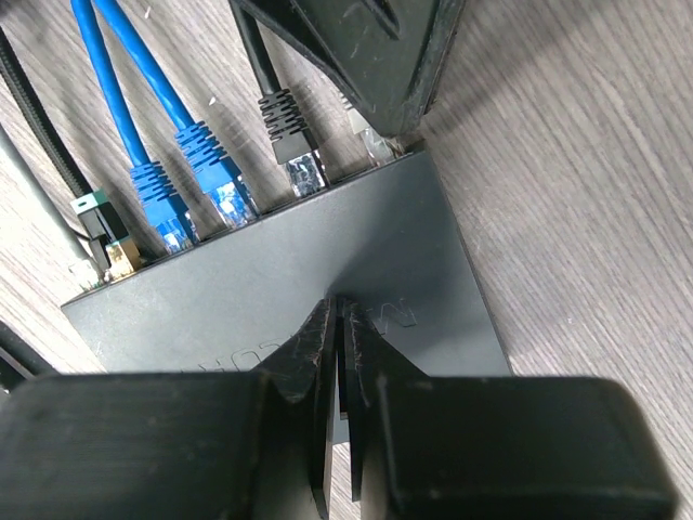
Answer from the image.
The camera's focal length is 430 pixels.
Question: Which is nearest the camera out of point (151, 293) and point (11, 212)?
Answer: point (151, 293)

Question: Nearer to camera: point (429, 472), or point (297, 348)?
Answer: Point (429, 472) is in front.

Question: More than 9 centimetres between the camera and point (351, 206)? Reply YES or NO.
Answer: YES

Question: How far is point (200, 234) from me, looking through this camera?
Answer: 17.7 centimetres or so.

Question: Estimate the distance from the camera to point (519, 191).
Answer: Around 14.9 centimetres.

